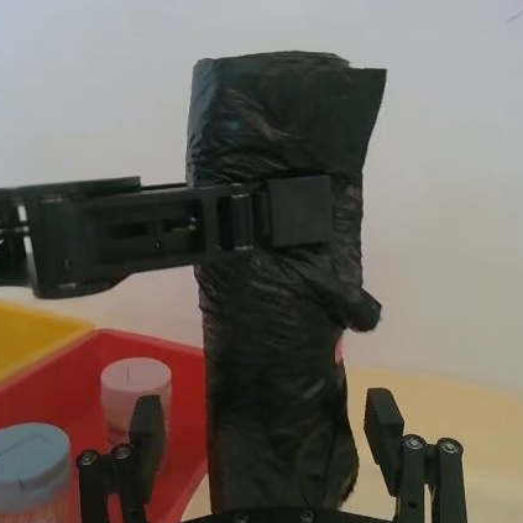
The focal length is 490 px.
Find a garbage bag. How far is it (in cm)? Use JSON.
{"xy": [281, 114], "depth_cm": 12.9}
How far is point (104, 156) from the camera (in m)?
0.487
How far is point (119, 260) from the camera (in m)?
0.115
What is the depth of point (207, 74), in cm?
13.3
